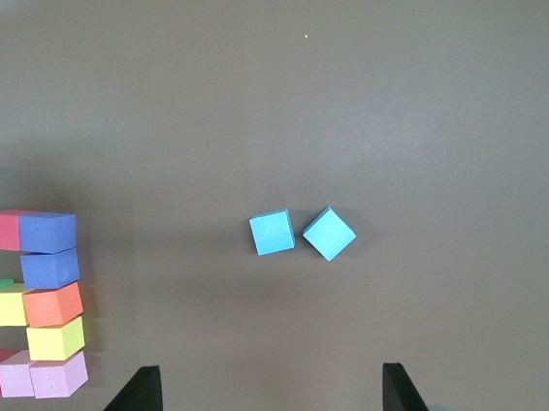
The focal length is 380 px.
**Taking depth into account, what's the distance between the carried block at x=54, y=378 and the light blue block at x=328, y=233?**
546 mm

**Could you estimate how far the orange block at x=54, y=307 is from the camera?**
640 mm

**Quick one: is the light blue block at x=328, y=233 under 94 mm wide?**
Yes

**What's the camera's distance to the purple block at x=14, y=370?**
657 mm

